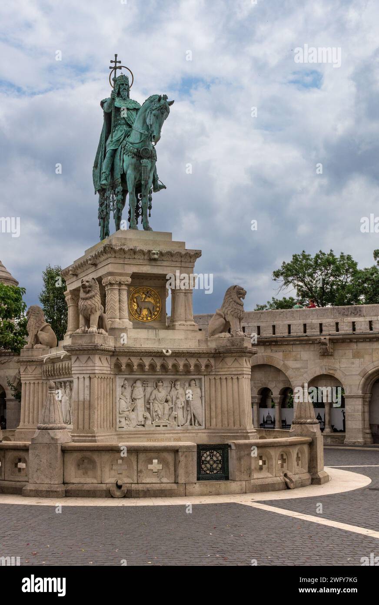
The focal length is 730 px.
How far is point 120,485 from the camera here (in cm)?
1415

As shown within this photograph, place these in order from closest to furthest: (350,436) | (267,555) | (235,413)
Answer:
1. (267,555)
2. (235,413)
3. (350,436)

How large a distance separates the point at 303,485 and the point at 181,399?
4.13m

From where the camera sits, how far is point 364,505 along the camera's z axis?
13336mm

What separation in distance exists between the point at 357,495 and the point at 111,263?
28.8 ft

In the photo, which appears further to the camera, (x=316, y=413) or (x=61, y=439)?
(x=316, y=413)

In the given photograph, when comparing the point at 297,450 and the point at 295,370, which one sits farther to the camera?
the point at 295,370

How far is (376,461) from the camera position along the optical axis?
2352 cm

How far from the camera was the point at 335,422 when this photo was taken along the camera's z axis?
34188 mm

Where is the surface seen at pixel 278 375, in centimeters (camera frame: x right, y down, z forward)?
(426, 347, 3475)

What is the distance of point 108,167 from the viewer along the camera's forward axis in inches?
844

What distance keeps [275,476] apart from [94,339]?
521 centimetres

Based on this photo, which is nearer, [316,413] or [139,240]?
[139,240]

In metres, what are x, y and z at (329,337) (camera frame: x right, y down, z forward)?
(6.30, 1.57, 32.75)

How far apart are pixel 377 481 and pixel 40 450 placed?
822cm

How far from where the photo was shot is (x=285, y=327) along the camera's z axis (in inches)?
1341

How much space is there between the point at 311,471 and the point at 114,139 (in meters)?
11.2

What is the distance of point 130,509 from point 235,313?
7.52m

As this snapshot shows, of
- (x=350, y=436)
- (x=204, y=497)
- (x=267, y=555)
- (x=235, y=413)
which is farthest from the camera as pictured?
(x=350, y=436)

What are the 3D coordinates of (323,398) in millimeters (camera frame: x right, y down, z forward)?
(6224, 4463, 33938)

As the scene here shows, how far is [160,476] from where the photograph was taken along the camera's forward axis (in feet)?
47.0

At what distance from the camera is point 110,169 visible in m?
21.5

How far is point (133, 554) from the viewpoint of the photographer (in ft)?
30.4
